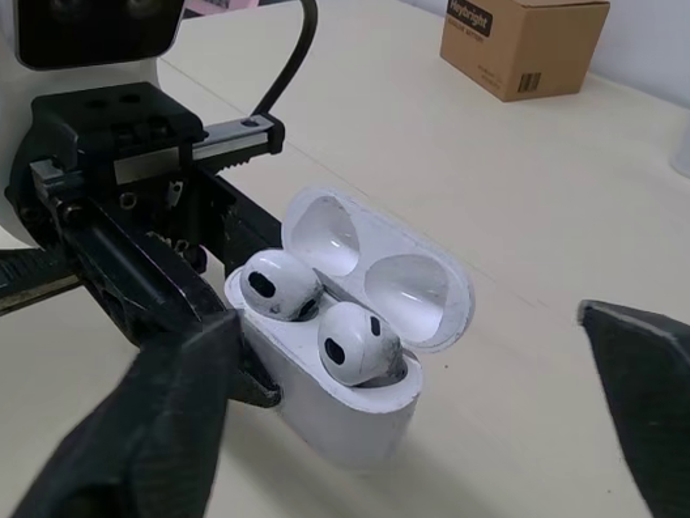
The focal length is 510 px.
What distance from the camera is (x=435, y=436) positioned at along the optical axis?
23.5cm

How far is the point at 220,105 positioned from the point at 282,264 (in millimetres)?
405

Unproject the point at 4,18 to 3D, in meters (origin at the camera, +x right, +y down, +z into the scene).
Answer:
(-0.078, -0.055, 0.122)

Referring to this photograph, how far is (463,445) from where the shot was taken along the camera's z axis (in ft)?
0.759

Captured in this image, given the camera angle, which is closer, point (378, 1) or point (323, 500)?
point (323, 500)

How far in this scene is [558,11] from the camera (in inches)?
18.63

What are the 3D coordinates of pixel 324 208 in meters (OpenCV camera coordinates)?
(-0.004, -0.011, 0.112)

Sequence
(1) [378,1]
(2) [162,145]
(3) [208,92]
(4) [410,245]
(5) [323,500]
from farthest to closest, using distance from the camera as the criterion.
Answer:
(1) [378,1] → (3) [208,92] → (5) [323,500] → (2) [162,145] → (4) [410,245]

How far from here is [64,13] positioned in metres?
0.122

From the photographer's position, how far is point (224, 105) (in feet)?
1.574

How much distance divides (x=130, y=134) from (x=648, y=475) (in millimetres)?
143

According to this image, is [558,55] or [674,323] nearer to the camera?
[674,323]

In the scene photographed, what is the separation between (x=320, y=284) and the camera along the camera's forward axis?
0.374ft

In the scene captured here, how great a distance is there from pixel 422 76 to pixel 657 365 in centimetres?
53.4

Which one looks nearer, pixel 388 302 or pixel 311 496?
pixel 388 302

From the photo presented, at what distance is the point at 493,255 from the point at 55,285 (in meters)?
0.259

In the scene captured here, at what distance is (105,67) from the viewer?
151 mm

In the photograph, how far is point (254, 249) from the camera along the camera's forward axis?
14.8 cm

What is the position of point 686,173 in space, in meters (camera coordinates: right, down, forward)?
(0.294, -0.074, 0.423)

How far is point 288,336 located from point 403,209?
0.896 ft

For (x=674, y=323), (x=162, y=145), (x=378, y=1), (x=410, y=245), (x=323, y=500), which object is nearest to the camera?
(x=674, y=323)

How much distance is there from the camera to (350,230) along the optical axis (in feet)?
0.363

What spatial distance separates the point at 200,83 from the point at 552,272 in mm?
382
